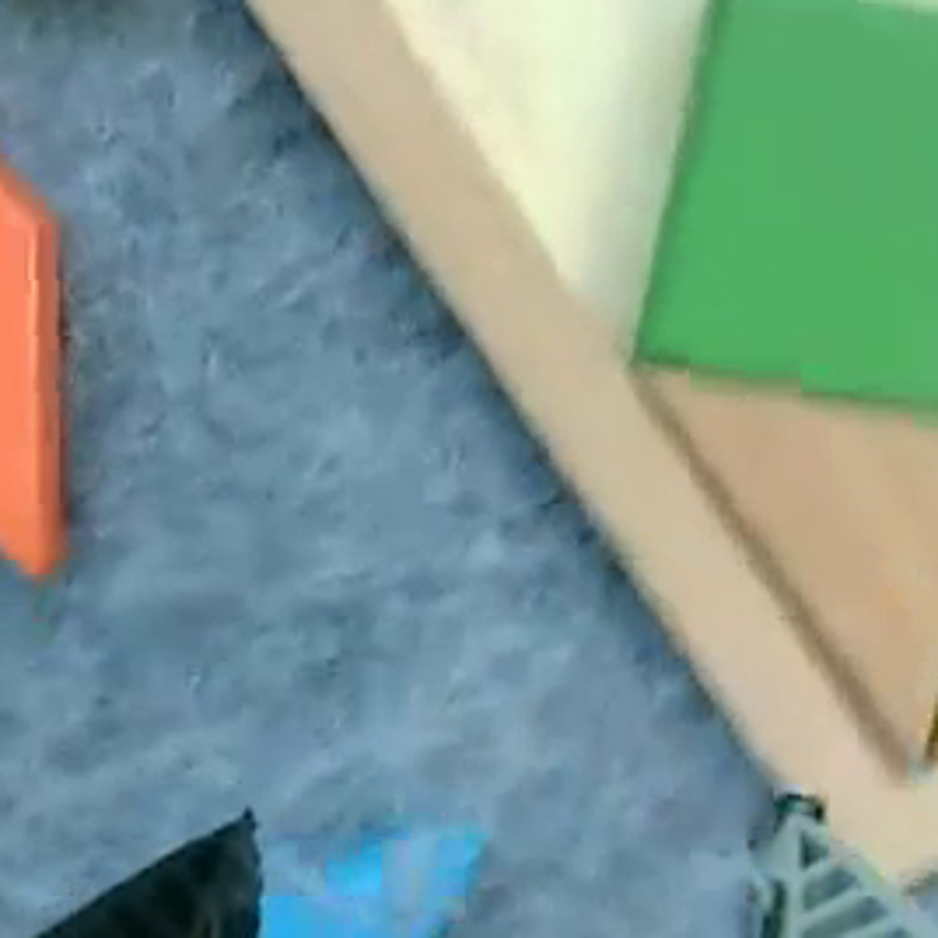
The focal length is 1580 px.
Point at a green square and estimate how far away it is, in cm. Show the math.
Location: (887, 176)
Opposite edges: (843, 398), (925, 7)
Apparent size = sqrt((925 - 843)**2 + (398 - 7)**2) = 400 px
Real size ~ 3.3 cm
Depth = focal length * real size / apparent size = 1580 * 3.3 / 400 = 13.0 cm
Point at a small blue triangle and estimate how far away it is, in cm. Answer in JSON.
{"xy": [348, 932], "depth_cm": 16.0}
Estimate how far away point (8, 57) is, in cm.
15.0
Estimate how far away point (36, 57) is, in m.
0.149
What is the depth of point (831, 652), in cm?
14.9
